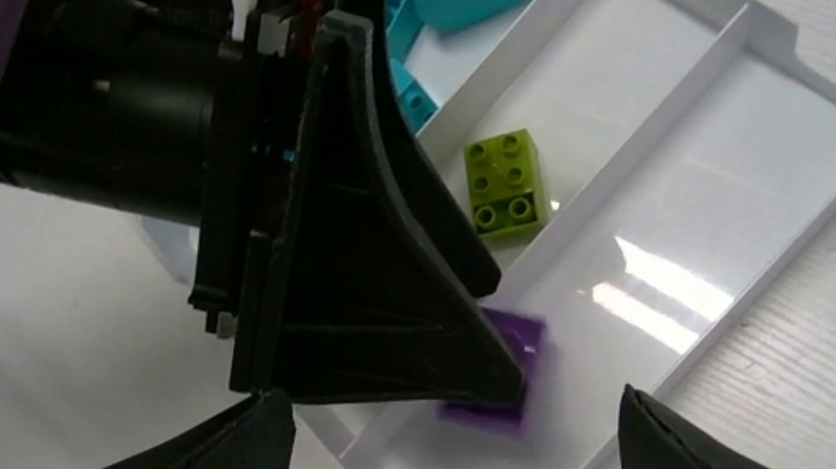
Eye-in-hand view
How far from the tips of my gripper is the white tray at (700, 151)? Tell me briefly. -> 0.210 meters, roughly.
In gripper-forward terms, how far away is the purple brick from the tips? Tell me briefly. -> About 0.097 meters.
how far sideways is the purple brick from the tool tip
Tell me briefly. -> 0.022 meters to the right.
